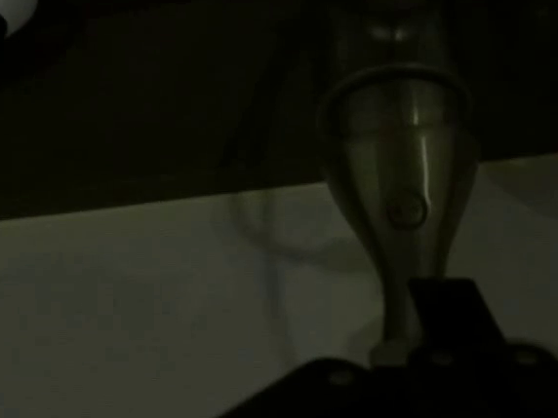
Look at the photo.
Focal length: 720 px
point-to-point distance the spot at pixel x=31, y=164–the handle at pixel x=407, y=192: 9.4 inches
farther of the spot at pixel x=440, y=183 and the spot at pixel x=131, y=291: the spot at pixel x=131, y=291
camera-nearest of the spot at pixel x=240, y=318 and the spot at pixel x=449, y=214: the spot at pixel x=449, y=214
camera depth of the handle at pixel x=407, y=192: 8.4 inches
range the spot at pixel x=440, y=183 to the spot at pixel x=449, y=214: 0.4 inches
lens-to-spot at pixel x=1, y=237 distance: 15.1 inches
the spot at pixel x=31, y=164 observed depth: 15.1 inches
